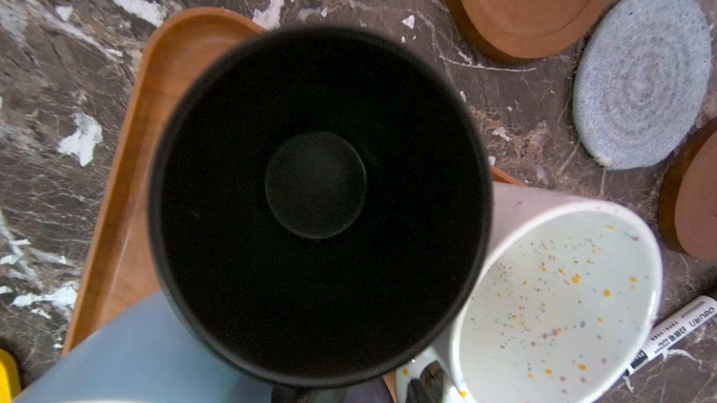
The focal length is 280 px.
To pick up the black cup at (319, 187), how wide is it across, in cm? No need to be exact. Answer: about 9 centimeters
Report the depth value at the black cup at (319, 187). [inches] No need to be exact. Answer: about 6 inches
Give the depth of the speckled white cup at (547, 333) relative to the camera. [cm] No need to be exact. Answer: about 15 centimeters
